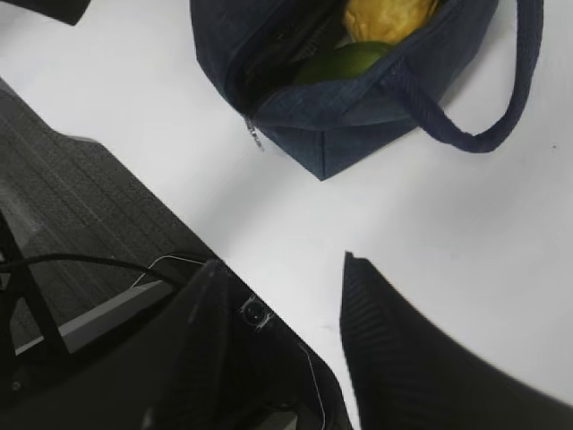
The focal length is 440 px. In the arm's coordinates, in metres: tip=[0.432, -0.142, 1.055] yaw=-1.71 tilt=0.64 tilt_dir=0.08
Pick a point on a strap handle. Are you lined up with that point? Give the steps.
Strap handle: pixel (400, 84)
Going straight down, the gripper lands at: (327, 285)
Gap right in the picture ≈ 0.049 m
Gap up in the picture ≈ 0.107 m
Picture right, in the arm's axes = (cos(yaw), sin(yaw)) = (cos(-1.71), sin(-1.71)) = (-0.139, -0.990)
Picture up, in the arm's axes = (-sin(yaw), cos(yaw)) = (0.990, -0.139)
Move = gap right × picture right + gap up × picture up = 0.049 × (-0.139, -0.990) + 0.107 × (0.990, -0.139) = (0.099, -0.063) m
Target = tip + move = (0.432, -0.142) + (0.099, -0.063) = (0.531, -0.205) m
Distance to move = √(0.099² + (-0.063)²) = 0.117 m
Lined up (within 0.02 m)? 0.117 ≥ 0.02, so no
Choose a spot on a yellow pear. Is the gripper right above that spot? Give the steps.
Yellow pear: pixel (387, 21)
Going straight down, the gripper lands at: (327, 285)
Gap right in the picture ≈ 0.049 m
Gap up in the picture ≈ 0.176 m
Picture right, in the arm's axes = (cos(yaw), sin(yaw)) = (cos(-1.71), sin(-1.71)) = (-0.139, -0.990)
Picture up, in the arm's axes = (-sin(yaw), cos(yaw)) = (0.990, -0.139)
Move = gap right × picture right + gap up × picture up = 0.049 × (-0.139, -0.990) + 0.176 × (0.990, -0.139) = (0.167, -0.073) m
Target = tip + move = (0.432, -0.142) + (0.167, -0.073) = (0.599, -0.215) m
Distance to move = √(0.167² + (-0.073)²) = 0.182 m
Lined up (within 0.02 m)? 0.182 ≥ 0.02, so no
